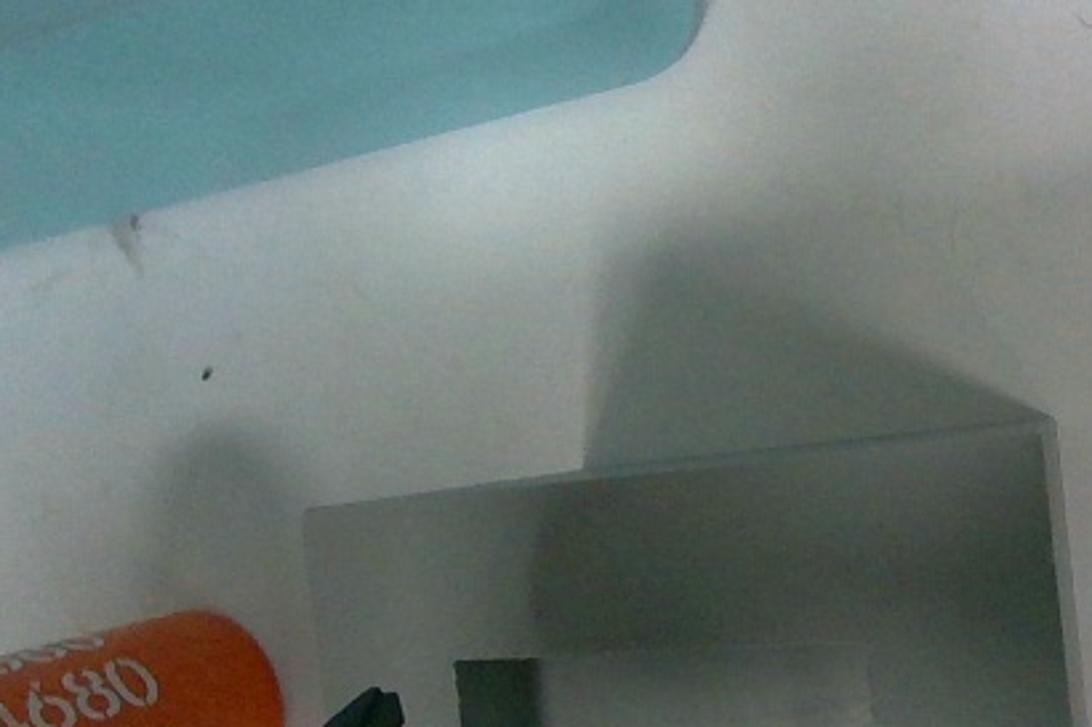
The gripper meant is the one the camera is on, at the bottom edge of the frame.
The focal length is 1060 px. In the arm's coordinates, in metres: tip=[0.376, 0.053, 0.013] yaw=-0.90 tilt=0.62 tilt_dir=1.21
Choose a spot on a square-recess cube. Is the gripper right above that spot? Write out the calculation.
Square-recess cube: pixel (941, 605)
Spot straight below the gripper: (821, 671)
Gap right in the image ~ 0.012 m
Gap up in the image ~ 0.007 m
Image right, in the arm's axes = (cos(yaw), sin(yaw)) = (cos(-0.90), sin(-0.90)) = (0.622, -0.783)
Image up, in the arm's axes = (-sin(yaw), cos(yaw)) = (0.783, 0.622)
Move = gap right * image right + gap up * image up = 0.012 * (0.622, -0.783) + 0.007 * (0.783, 0.622) = (0.013, -0.005) m
New position = tip + move = (0.376, 0.053) + (0.013, -0.005) = (0.389, 0.048) m
Length of the move = sqrt(0.013**2 + (-0.005)**2) = 0.014 m
Lined up (within 0.02 m)? 0.014 < 0.02, so yes
